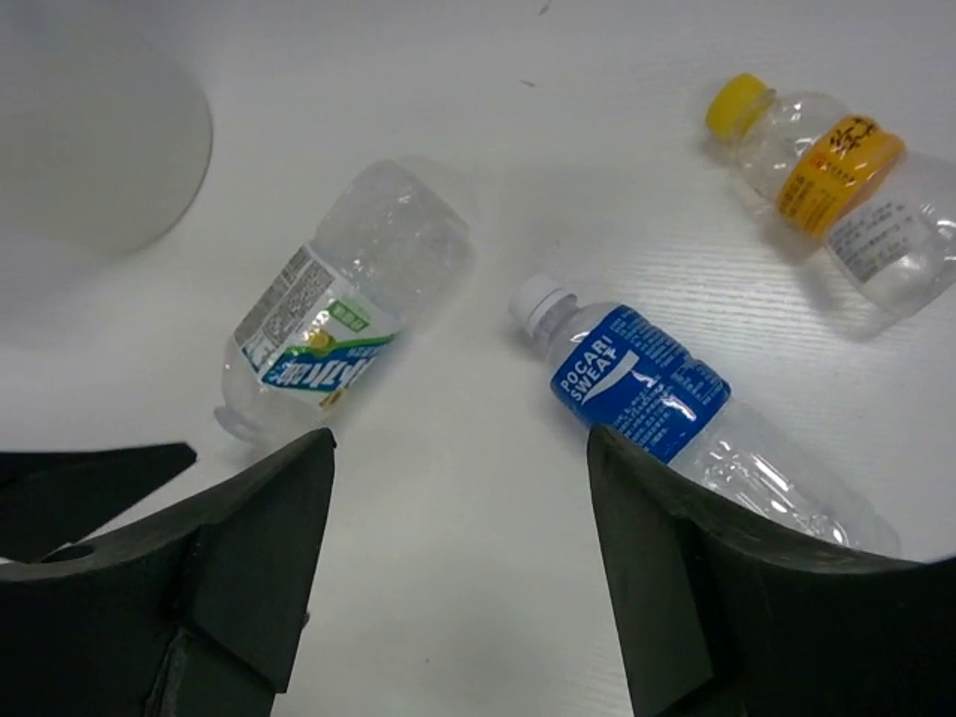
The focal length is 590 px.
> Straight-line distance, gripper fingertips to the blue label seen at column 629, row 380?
About 14.5 cm.
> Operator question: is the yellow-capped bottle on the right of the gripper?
yes
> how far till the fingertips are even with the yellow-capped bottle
15.7 cm ahead.
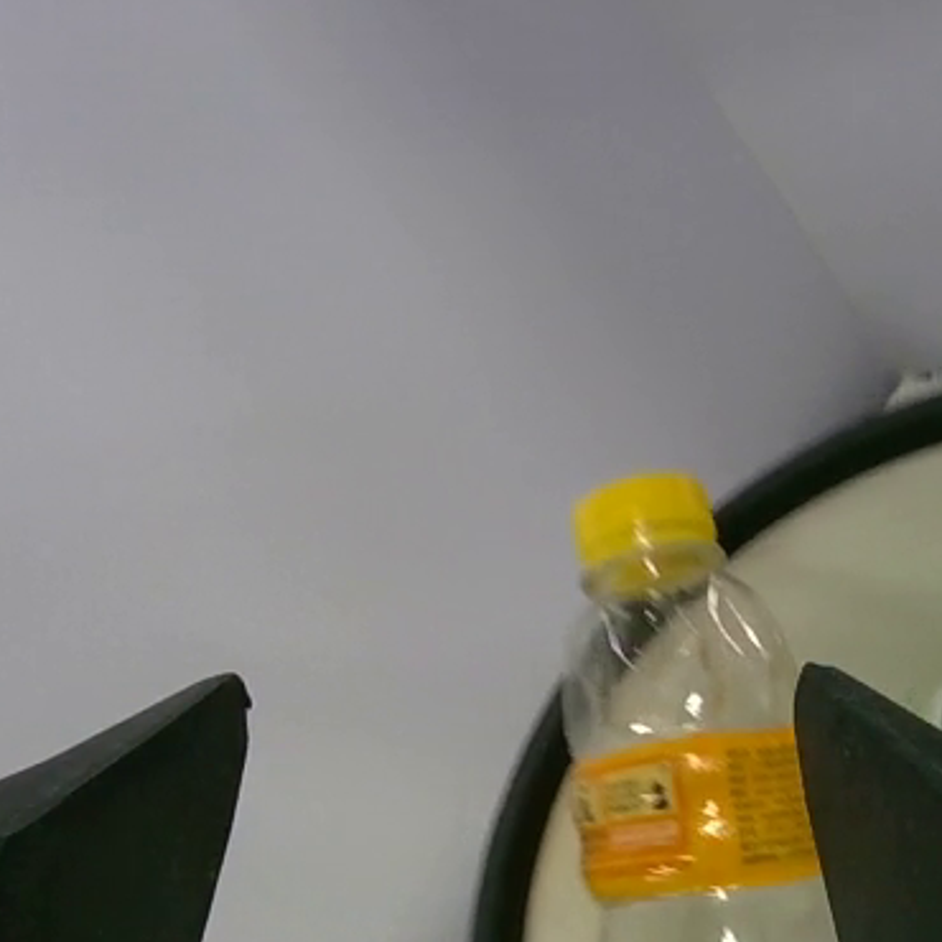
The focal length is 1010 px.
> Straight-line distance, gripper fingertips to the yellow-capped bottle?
About 5.8 cm.
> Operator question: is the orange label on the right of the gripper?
yes
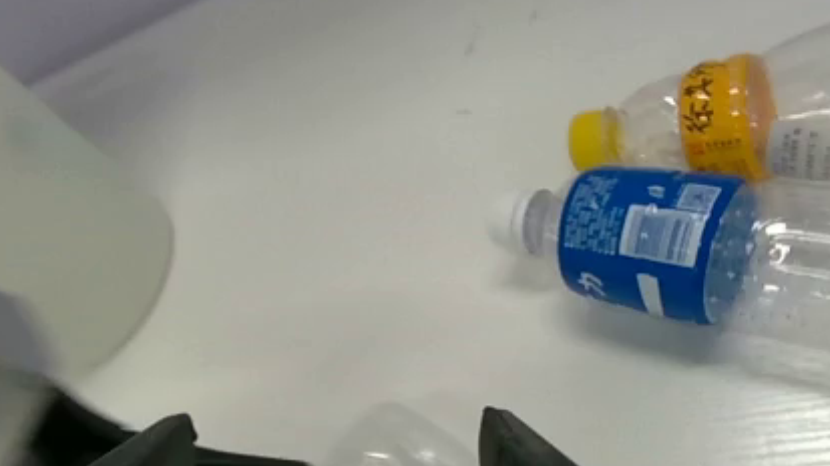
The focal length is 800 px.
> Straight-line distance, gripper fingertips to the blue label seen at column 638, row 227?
About 22.0 cm.
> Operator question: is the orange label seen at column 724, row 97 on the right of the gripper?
yes
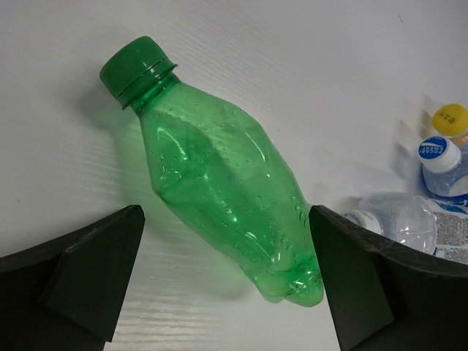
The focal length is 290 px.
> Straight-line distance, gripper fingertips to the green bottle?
About 2.9 cm.
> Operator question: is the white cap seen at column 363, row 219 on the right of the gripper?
yes
